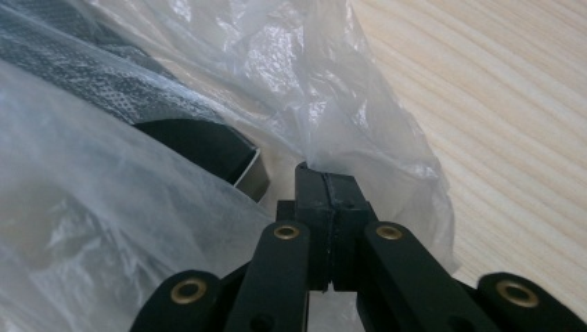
### How far does the bag near column 360, row 104 sit from pixel column 540, row 127, in m?
0.094 meters

### Find the distance between pixel column 370, row 105 and the camera. I need it in m.
0.131 meters

### Pixel column 223, row 224 and pixel column 496, row 263: which is further from the camera?
pixel column 496, row 263

### Depth reading at pixel column 540, row 127, in m?
0.146 meters

